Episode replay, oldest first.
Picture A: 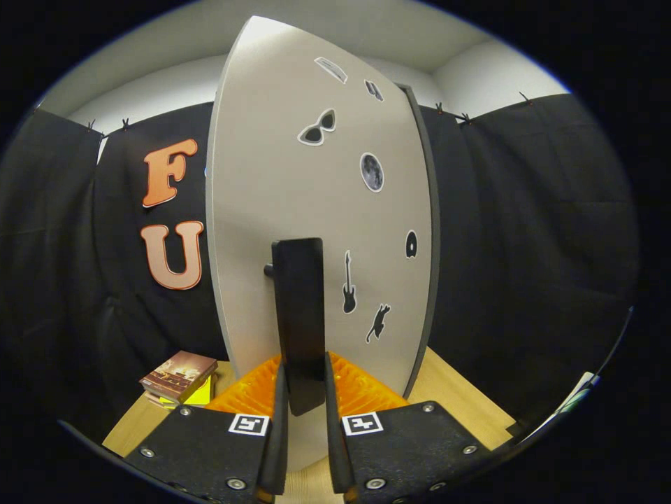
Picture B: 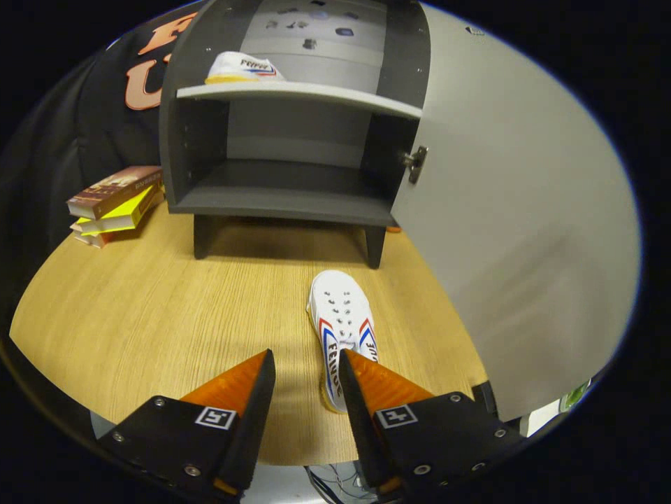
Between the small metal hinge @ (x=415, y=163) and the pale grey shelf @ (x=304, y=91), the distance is 7.2 inches.
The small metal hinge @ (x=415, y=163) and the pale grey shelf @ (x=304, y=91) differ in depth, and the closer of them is the pale grey shelf.
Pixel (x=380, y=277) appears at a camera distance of 16.1 inches.
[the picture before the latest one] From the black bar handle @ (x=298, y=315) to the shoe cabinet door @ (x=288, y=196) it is 3.7 inches.
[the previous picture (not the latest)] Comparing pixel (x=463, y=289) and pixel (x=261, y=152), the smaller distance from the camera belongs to pixel (x=261, y=152).
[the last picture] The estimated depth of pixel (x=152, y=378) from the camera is 6.1 inches.
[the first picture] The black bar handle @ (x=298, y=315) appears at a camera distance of 5.1 inches.
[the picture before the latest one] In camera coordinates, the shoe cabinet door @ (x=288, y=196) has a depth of 6.2 inches.
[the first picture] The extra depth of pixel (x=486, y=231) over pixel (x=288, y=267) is 30.9 inches.
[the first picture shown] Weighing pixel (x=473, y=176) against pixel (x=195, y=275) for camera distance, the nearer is pixel (x=195, y=275).
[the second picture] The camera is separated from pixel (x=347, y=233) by 20.1 inches.
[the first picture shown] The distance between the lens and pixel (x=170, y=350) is 25.4 inches.
